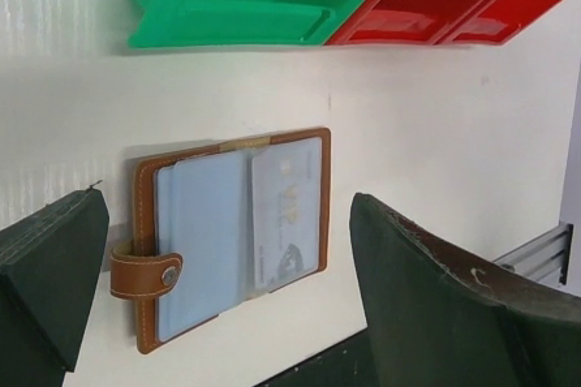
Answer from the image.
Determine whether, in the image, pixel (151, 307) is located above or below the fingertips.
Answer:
below
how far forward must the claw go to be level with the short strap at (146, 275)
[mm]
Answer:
21
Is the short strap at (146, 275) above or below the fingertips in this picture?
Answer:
below
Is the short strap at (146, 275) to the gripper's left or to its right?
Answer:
left
